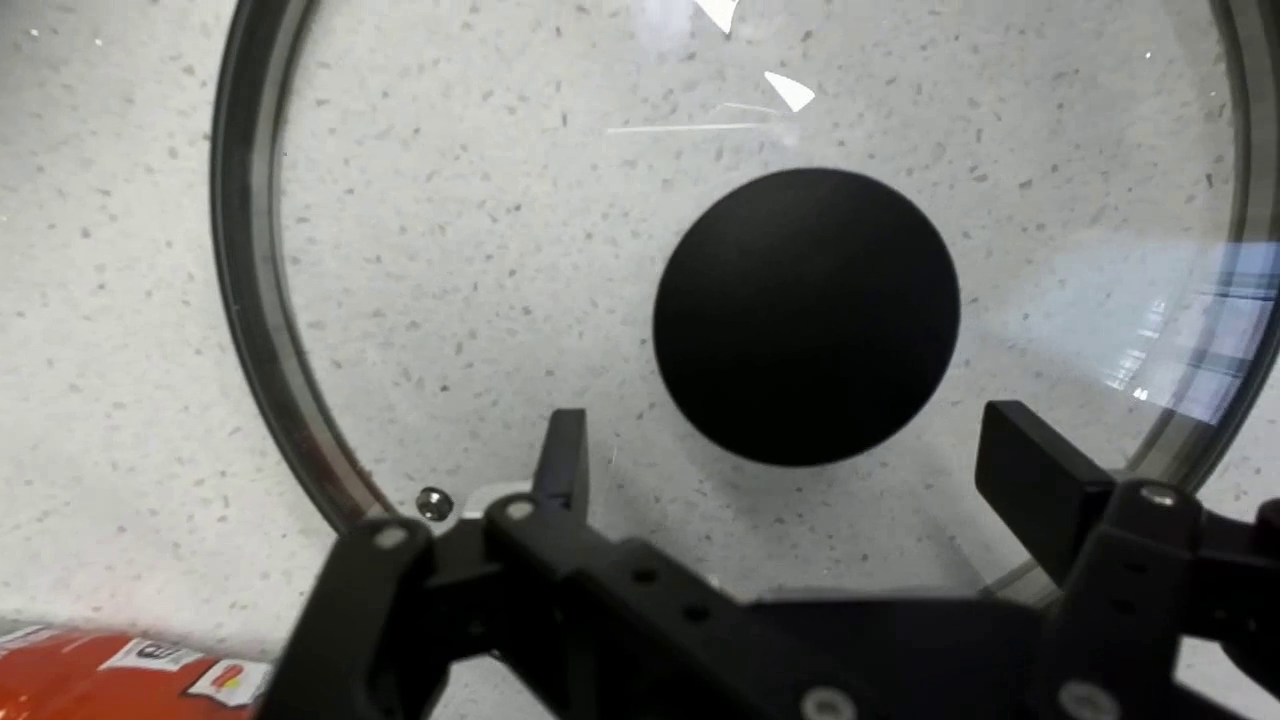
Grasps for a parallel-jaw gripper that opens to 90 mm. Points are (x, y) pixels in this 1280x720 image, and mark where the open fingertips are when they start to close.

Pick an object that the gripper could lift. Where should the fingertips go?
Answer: [[640, 399], [926, 173]]

